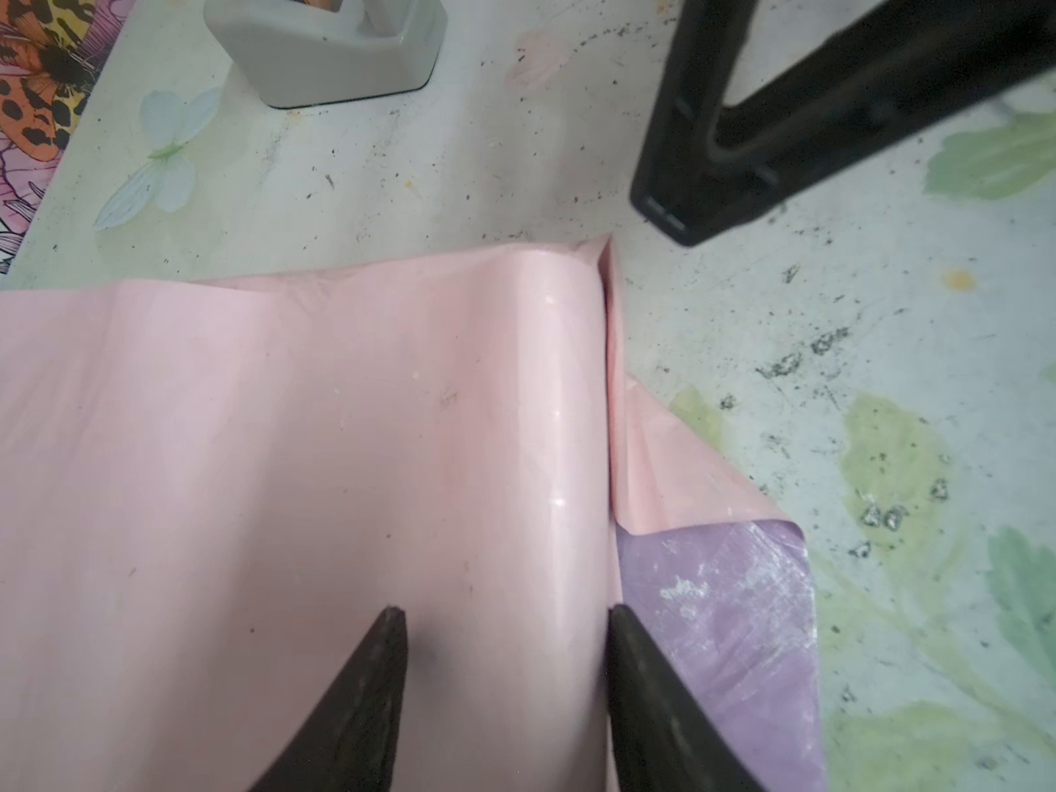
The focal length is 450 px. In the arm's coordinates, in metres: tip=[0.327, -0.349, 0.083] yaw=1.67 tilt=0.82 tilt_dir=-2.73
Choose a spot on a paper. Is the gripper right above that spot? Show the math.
Paper: pixel (274, 446)
Where the gripper would land: (505, 639)
Offset right in the image ≈ -0.060 m
Offset up in the image ≈ 0.040 m
Image right, in the arm's axes = (cos(yaw), sin(yaw)) = (cos(1.67), sin(1.67)) = (-0.099, 0.995)
Image up, in the arm's axes = (-sin(yaw), cos(yaw)) = (-0.995, -0.099)
Move = offset right × image right + offset up × image up = -0.060 × (-0.099, 0.995) + 0.040 × (-0.995, -0.099) = (-0.034, -0.064) m
Goal = tip + move = (0.327, -0.349) + (-0.034, -0.064) = (0.293, -0.413) m
Distance to move = √((-0.034)² + (-0.064)²) = 0.072 m
Lined up (within 0.02 m)? 0.072 ≥ 0.02, so no
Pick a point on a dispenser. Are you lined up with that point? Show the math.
Dispenser: pixel (330, 61)
Where the gripper would land: (505, 639)
Offset right in the image ≈ -0.108 m
Offset up in the image ≈ 0.243 m
Image right, in the arm's axes = (cos(yaw), sin(yaw)) = (cos(1.67), sin(1.67)) = (-0.099, 0.995)
Image up, in the arm's axes = (-sin(yaw), cos(yaw)) = (-0.995, -0.099)
Move = offset right × image right + offset up × image up = -0.108 × (-0.099, 0.995) + 0.243 × (-0.995, -0.099) = (-0.231, -0.132) m
Goal = tip + move = (0.327, -0.349) + (-0.231, -0.132) = (0.096, -0.481) m
Distance to move = √((-0.231)² + (-0.132)²) = 0.266 m
Lined up (within 0.02 m)? 0.266 ≥ 0.02, so no
